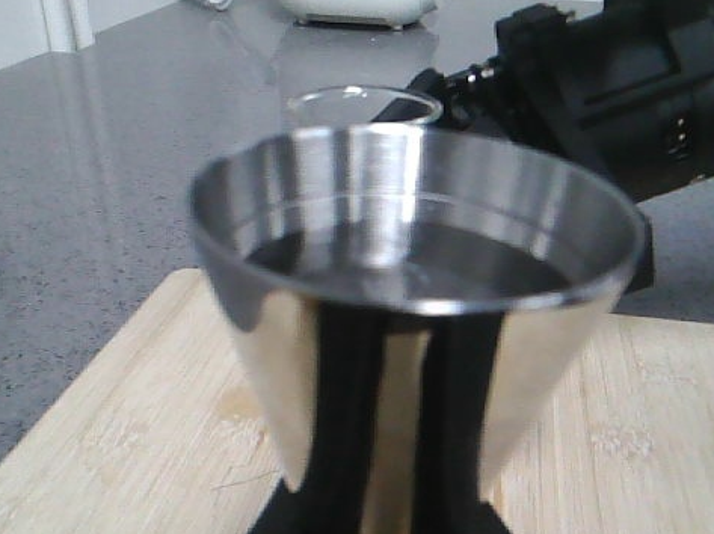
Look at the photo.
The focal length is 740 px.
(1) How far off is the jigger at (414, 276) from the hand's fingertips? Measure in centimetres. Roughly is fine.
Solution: 4cm in a straight line.
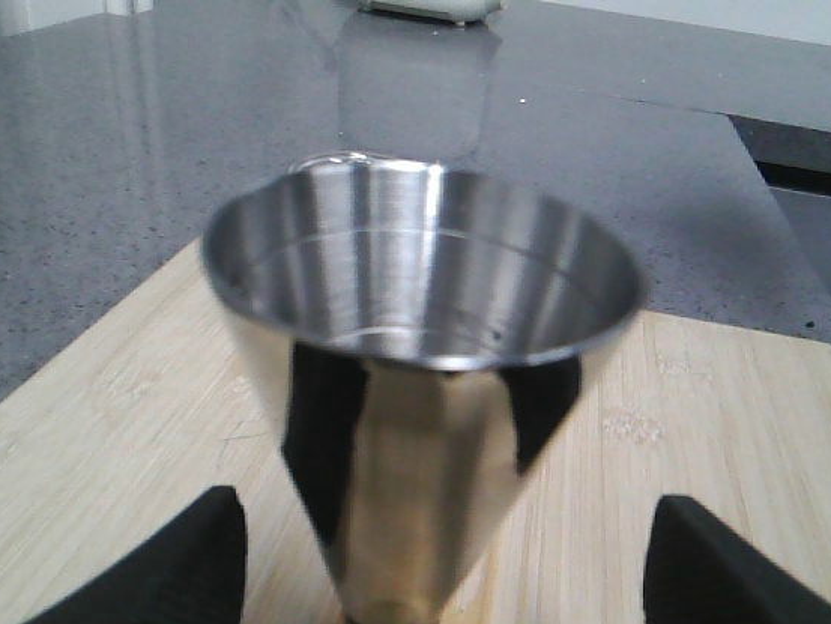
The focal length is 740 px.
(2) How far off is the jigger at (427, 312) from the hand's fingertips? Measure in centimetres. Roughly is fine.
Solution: 4cm in a straight line.
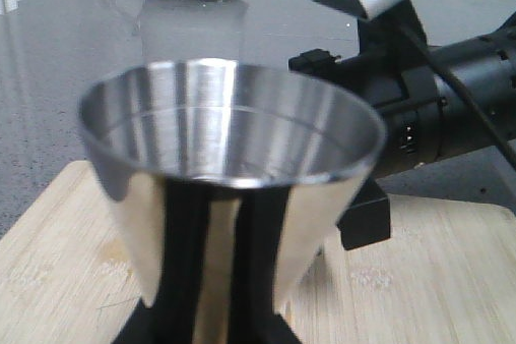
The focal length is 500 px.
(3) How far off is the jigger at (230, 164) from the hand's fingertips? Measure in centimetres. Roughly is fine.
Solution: 4cm in a straight line.
